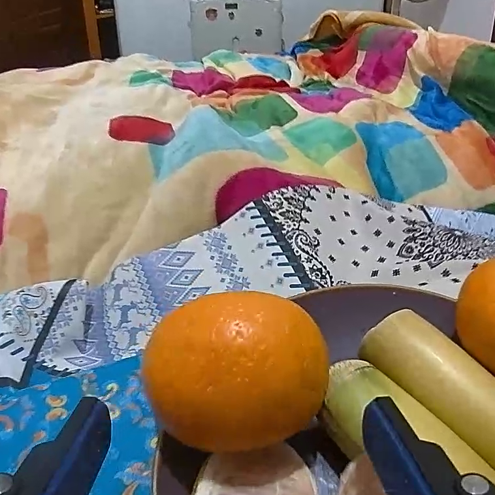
Carrying the orange @ 234,367 to the dark round plate @ 343,311 means a horizontal move to the right in the frame.
toward the dark round plate @ 343,311, the camera-relative depth direction for the orange @ 234,367: farther
